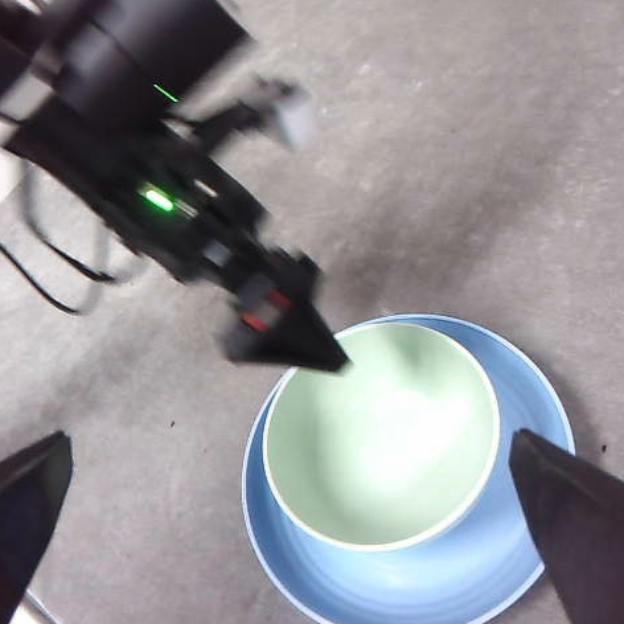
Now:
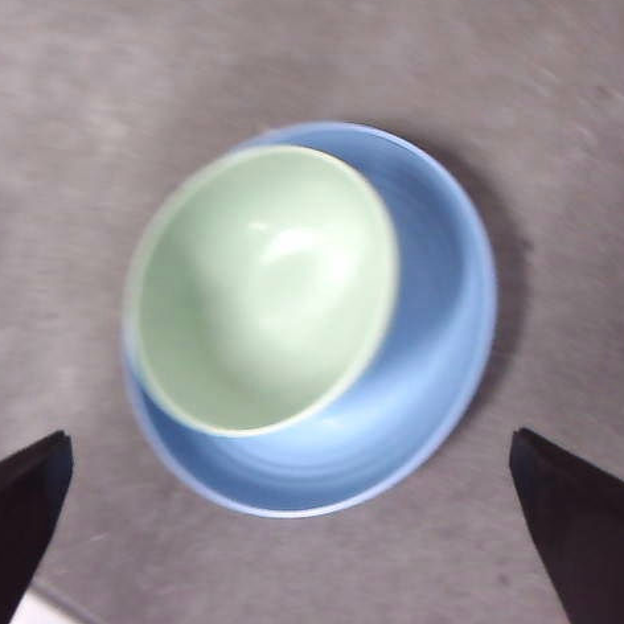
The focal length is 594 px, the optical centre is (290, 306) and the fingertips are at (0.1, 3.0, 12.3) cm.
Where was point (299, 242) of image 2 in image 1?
[408, 405]
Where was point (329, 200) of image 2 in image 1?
[446, 375]
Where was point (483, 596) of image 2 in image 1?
out of view
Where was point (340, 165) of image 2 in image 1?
[457, 346]
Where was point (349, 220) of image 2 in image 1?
[459, 396]
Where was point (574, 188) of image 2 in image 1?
out of view
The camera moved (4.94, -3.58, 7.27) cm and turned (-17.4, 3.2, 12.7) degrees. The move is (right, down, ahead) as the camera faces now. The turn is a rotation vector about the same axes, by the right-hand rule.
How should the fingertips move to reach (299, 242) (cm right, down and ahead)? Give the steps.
Same point in image 1: (408, 405)
Lens distortion: small
Without the rotation = (408, 405) rotated by (17.4, -3.2, -12.7) degrees = (373, 200)
Parallax in x = 373 − 299 = 74 px
Pixels from centre = 373 − 290 = 83 px
Depth = (focal length × move right − pixels from centre × move ahead) ÷ parallax = (594 × 4.94 − 83 × 7.27) ÷ 74 = (2934.36 − 603.41) ÷ 74 = 2330.95 ÷ 74 = 31.5 cm
Right of the camera = (x − centre x) × depth ÷ focal length = (299 − 290) × 31.5 ÷ 594 = 0.5 cm
Down from the camera = (y − centre y) × depth ÷ focal length = (242 − 306) × 31.5 ÷ 594 = -3.4 cm
Offset = (right, down, depth) − fingertips = (0.5, -3.4, 31.5) − (0.1, 3.0, 12.3) = (0.4, -6.4, 19.2) cm
Between the fingers? no
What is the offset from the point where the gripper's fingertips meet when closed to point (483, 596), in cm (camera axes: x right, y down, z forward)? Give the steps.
Same point in image 1: out of view, so can't triangulate
Depth ≈ 25.6 cm
Right of the camera ≈ 8.2 cm
Down from the camera ≈ 12.4 cm
Offset = (right, down, depth) − fingertips = (8.2, 12.4, 25.6) − (0.1, 3.0, 12.3) = (8.1, 9.4, 13.3) cm
Between the fingers? no
